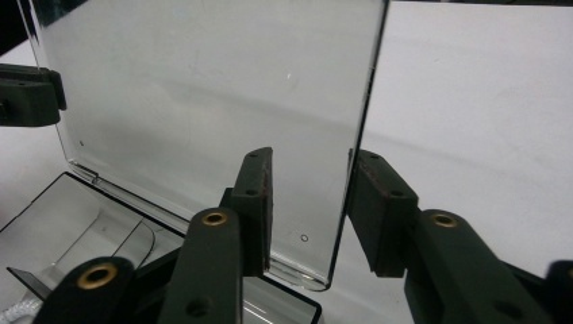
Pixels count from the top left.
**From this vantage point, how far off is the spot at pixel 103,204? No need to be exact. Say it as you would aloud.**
Two hundred nineteen millimetres

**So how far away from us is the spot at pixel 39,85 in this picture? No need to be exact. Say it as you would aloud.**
One hundred fifty millimetres

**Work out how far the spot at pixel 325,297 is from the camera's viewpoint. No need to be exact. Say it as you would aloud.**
One hundred fifty-six millimetres

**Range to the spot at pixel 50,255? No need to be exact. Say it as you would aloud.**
One hundred ninety-nine millimetres

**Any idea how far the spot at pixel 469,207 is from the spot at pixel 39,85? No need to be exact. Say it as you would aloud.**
Two hundred forty-five millimetres

